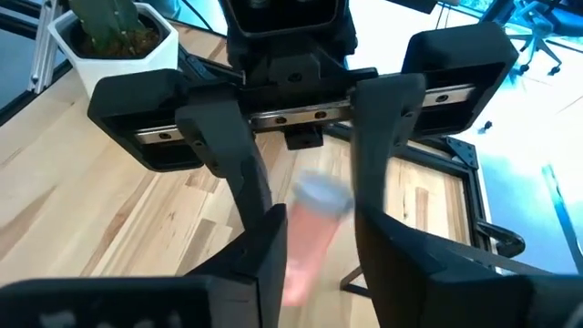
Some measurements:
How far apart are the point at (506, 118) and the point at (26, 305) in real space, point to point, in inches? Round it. 111 inches
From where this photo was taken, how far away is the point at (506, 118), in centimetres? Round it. 228 centimetres
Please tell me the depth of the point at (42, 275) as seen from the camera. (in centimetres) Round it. 33 centimetres
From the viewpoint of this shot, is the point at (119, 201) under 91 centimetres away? Yes
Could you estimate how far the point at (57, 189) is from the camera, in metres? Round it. 0.38 metres
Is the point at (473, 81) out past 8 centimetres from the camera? Yes
